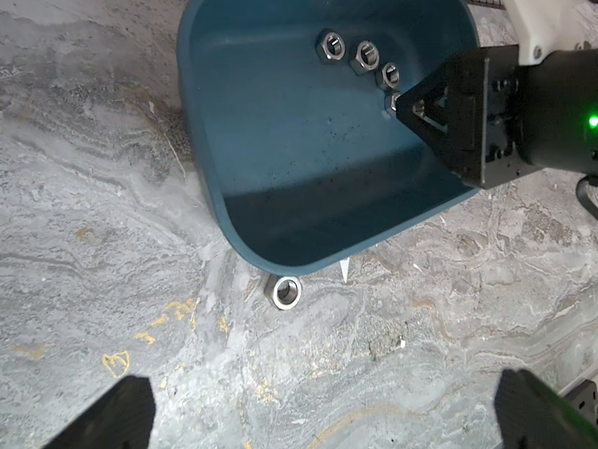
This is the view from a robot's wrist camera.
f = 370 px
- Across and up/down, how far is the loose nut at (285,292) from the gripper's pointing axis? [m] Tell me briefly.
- It's 0.029m to the left and 0.106m down.
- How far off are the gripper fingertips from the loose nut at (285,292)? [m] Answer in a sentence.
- The separation between the fingertips and the loose nut at (285,292) measures 0.181m.
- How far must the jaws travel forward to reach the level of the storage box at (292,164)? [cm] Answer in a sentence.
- Moving straight along its axis, the tool tip reaches the level of the storage box at (292,164) after 18.8cm.
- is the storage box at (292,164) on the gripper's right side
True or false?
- false
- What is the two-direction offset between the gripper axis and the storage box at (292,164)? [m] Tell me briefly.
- You'd move 0.025m to the left and 0.029m down.
